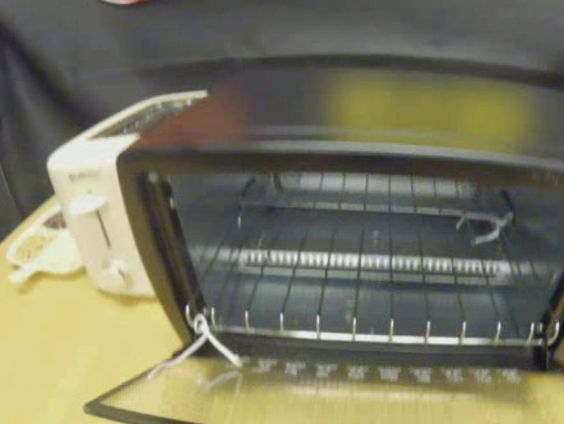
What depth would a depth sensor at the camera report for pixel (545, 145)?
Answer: ~7.6 in.
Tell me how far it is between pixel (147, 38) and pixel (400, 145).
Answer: ~26.3 in.
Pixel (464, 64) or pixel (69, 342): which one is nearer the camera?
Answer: Pixel (69, 342).
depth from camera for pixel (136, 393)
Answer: ~11.6 in.
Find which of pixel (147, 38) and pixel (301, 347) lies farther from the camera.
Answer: Pixel (147, 38).
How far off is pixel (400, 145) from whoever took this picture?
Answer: ~7.5 in.
